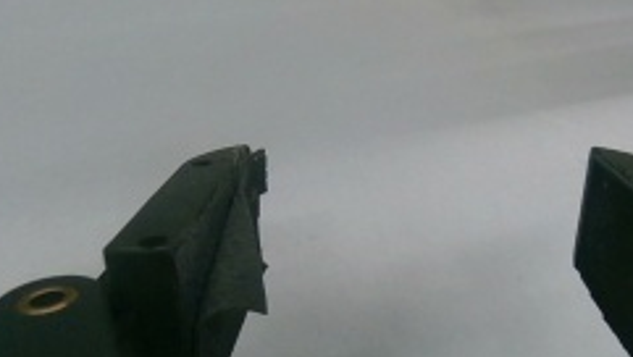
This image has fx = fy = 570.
Query: How far is the spot at pixel column 613, row 143 from me, looking through this camera?
A. 256 millimetres B. 172 millimetres
Result: B
Query: Check if the spot at pixel column 240, row 108 is closer to camera than the spot at pixel column 19, row 321.
A. No B. Yes
Result: A
Query: Does the camera see the spot at pixel column 432, row 40 at a greater distance than the spot at pixel column 353, row 308?
A. No B. Yes
Result: B
Query: Which one is farther, camera-wise: the spot at pixel column 308, row 350 or the spot at pixel column 379, row 93?
A. the spot at pixel column 308, row 350 B. the spot at pixel column 379, row 93
Result: B
